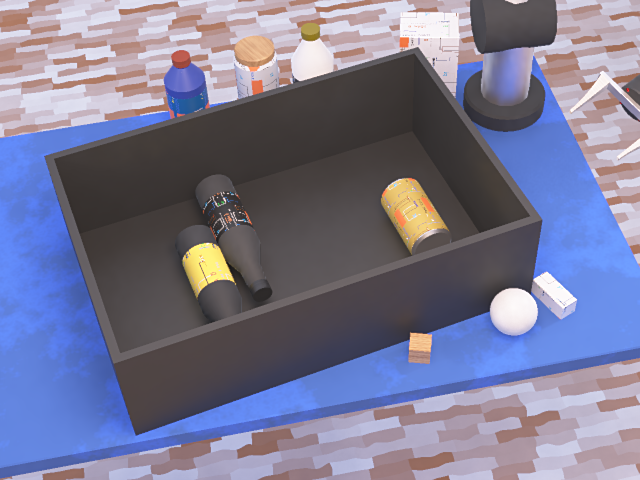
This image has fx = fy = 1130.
Looking through the camera, the bottle @ x=185, y=86 is about 1.8 meters away.
The camera is separated from point x=125, y=216 by 1.8 meters.
The range from the camera to the cube @ x=420, y=348 is 1.6 meters.
The depth at the can @ x=414, y=216 is 1.7 meters.
Looking through the camera, the ball @ x=513, y=311 is about 1.6 meters away.
The actual distance between point x=402, y=55 and the can @ x=414, y=216 is close to 0.3 meters.
The nearer to the camera, of point x=517, y=13 and point x=207, y=1, is point x=517, y=13.
